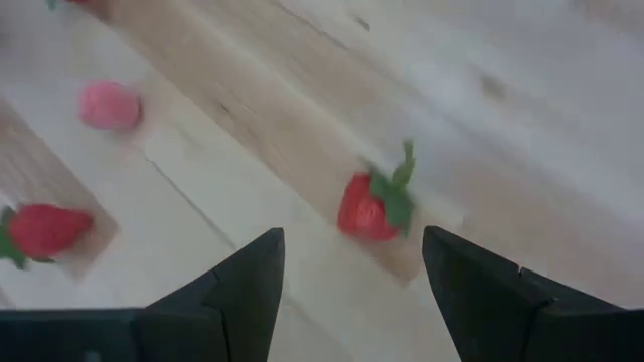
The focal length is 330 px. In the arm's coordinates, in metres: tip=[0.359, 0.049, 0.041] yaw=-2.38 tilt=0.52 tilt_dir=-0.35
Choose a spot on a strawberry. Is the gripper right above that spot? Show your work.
Strawberry: at (372, 205)
Where the gripper would land: (367, 233)
Gap right in the image ≈ 0.003 m
Gap up in the image ≈ 0.013 m
Image right, in the arm's axes = (cos(yaw), sin(yaw)) = (cos(-2.38), sin(-2.38)) = (-0.724, -0.690)
Image up, in the arm's axes = (-sin(yaw), cos(yaw)) = (0.690, -0.724)
Move = gap right * image right + gap up * image up = 0.003 * (-0.724, -0.690) + 0.013 * (0.690, -0.724) = (0.007, -0.011) m
New position = tip + move = (0.359, 0.049) + (0.007, -0.011) = (0.366, 0.038) m
Distance to move = sqrt(0.007^2 + (-0.011)^2) = 0.013 m
Lined up (within 0.02 m)? 0.013 < 0.02, so yes
